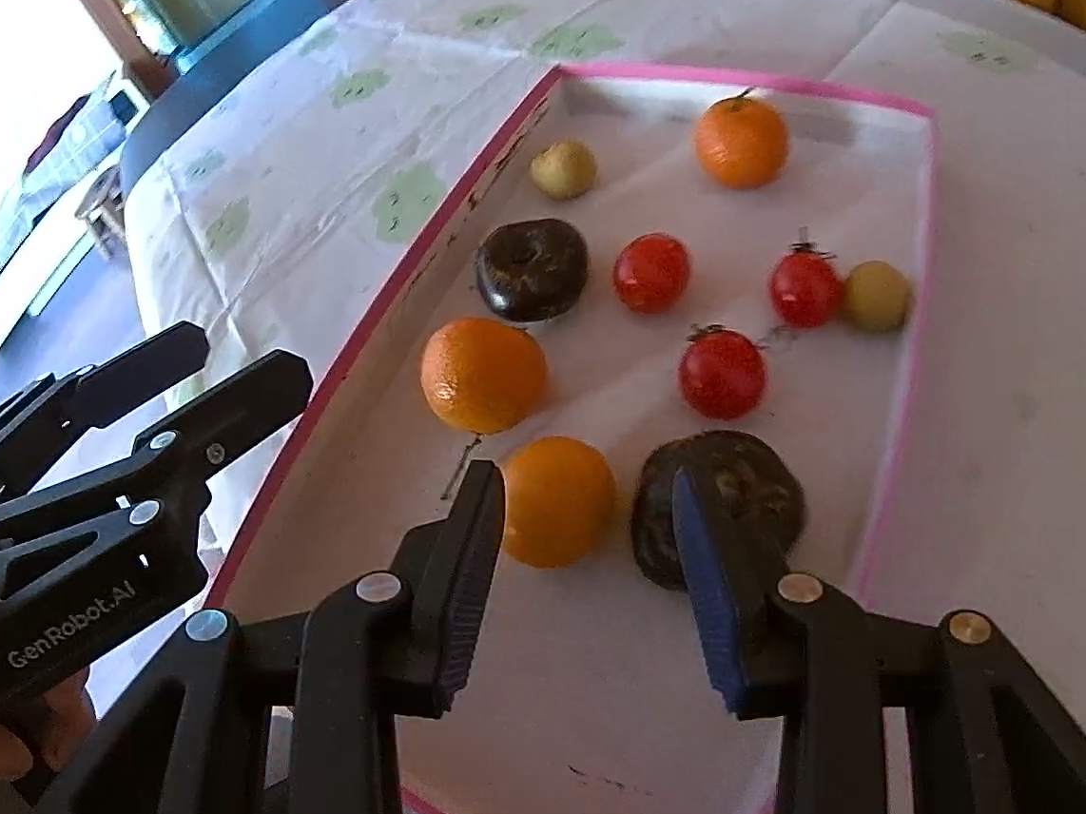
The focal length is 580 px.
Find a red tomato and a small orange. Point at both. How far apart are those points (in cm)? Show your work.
Red tomato: at (724, 376), depth: about 17.1 cm
Small orange: at (481, 367), depth: about 17.5 cm
Difference in the image plane: about 7.3 cm
Depth difference = 17.5 - 17.1 = 0.4 cm
Straight-line distance = sqrt(difference in the image plane^2 + depth difference^2) = sqrt(7.3^2 + 0.4^2) = 7.3 cm
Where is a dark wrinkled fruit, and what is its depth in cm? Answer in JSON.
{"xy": [755, 482], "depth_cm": 14.6}
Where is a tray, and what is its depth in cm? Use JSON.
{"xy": [591, 762], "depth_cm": 13.5}
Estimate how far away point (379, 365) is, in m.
0.22
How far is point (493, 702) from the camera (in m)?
0.15
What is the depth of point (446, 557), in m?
0.08
